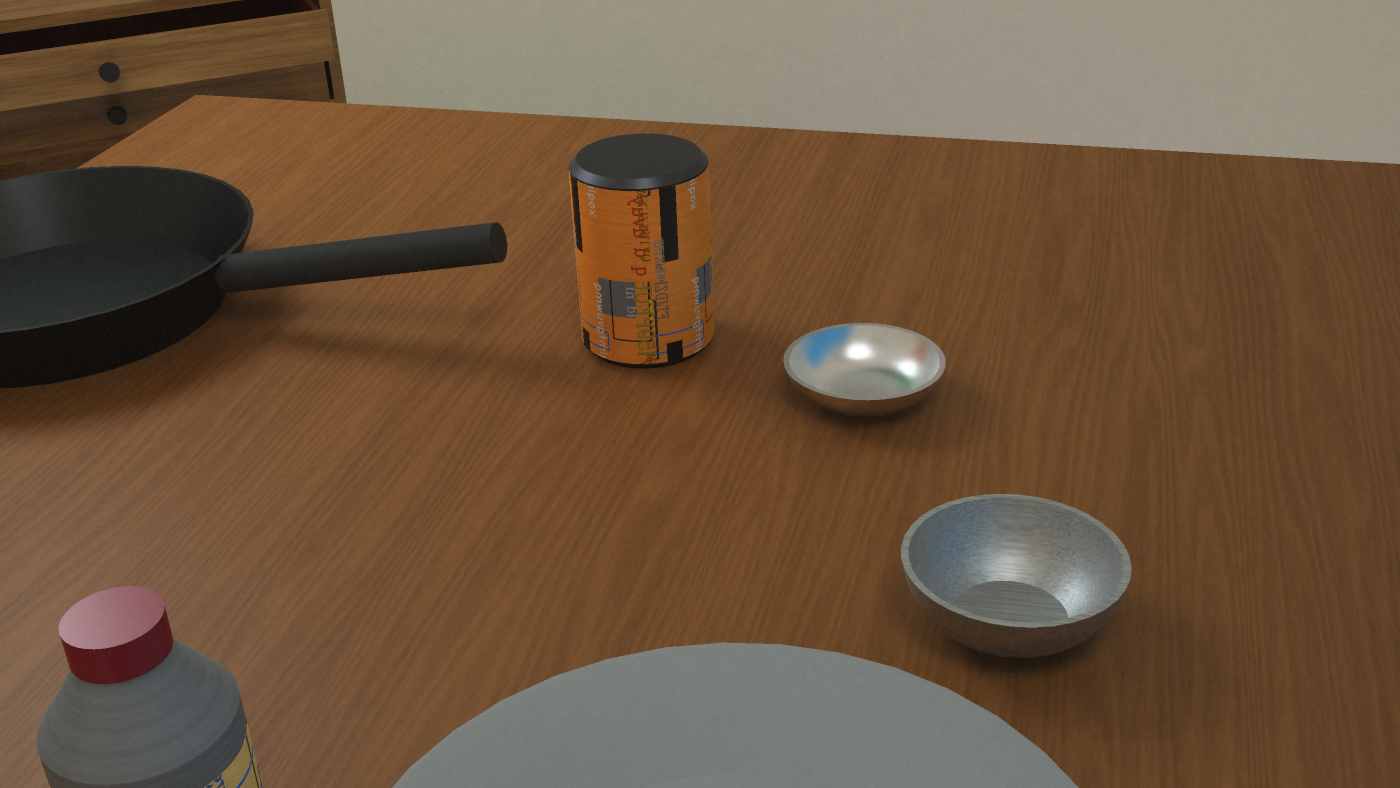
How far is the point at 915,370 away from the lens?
804mm

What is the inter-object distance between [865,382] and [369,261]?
0.912ft

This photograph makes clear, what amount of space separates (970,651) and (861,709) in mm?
71

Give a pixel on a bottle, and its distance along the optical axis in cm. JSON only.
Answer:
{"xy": [141, 704], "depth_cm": 45.1}

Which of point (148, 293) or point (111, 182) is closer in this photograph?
point (148, 293)

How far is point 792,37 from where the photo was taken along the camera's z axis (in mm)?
3602

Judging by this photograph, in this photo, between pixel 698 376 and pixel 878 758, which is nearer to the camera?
pixel 878 758

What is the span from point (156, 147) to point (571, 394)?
20.67 inches

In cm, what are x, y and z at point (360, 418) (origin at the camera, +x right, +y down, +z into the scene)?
(-17.6, 1.3, 79.8)

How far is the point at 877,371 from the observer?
2.672ft

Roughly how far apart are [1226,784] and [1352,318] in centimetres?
39.7

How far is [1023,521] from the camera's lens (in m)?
0.66

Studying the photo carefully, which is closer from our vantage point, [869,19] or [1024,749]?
[1024,749]

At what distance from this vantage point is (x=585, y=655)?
24.63 inches

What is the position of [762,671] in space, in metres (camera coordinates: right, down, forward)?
(0.024, 0.106, 0.587)

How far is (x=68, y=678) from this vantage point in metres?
0.46

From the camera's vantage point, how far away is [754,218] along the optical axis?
1008 mm

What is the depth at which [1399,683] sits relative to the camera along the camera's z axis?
1.950 feet

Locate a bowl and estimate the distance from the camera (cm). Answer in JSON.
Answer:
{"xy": [1015, 573], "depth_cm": 65.4}
